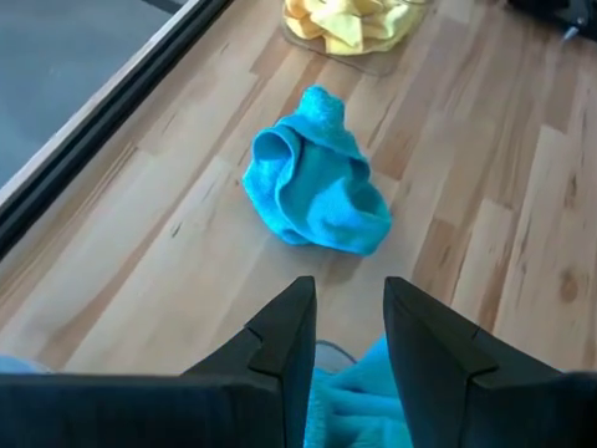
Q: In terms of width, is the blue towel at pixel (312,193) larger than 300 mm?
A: no
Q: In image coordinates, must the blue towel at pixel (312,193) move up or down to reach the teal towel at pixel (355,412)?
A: down
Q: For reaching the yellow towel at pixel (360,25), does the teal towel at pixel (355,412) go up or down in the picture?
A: up
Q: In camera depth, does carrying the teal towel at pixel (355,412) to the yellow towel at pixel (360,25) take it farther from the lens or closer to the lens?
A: farther
